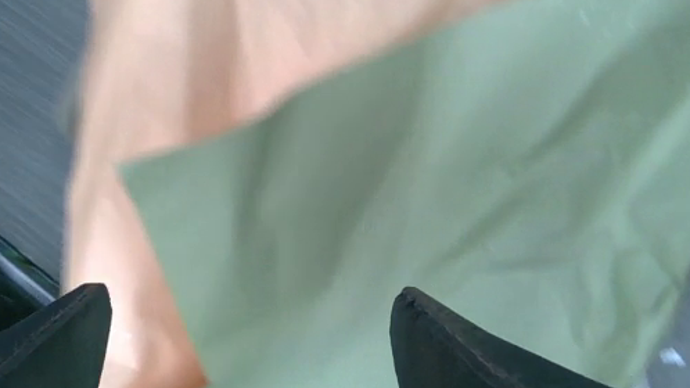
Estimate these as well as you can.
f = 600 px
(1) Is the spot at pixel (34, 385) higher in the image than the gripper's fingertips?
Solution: no
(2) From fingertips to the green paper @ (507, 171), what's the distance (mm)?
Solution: approx 201 mm
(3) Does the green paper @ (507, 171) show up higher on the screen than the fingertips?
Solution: yes
